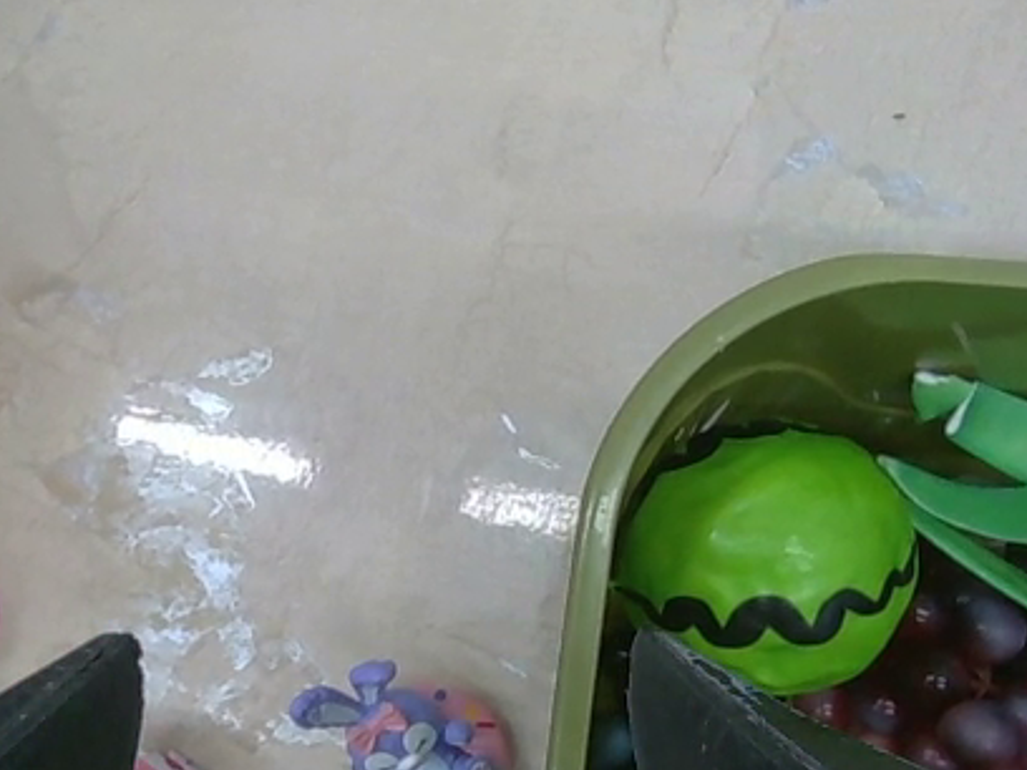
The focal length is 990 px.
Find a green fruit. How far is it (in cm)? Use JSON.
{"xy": [768, 549], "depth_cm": 25.8}
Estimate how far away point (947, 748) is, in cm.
28.7
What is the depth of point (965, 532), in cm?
29.6
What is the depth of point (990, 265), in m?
0.225
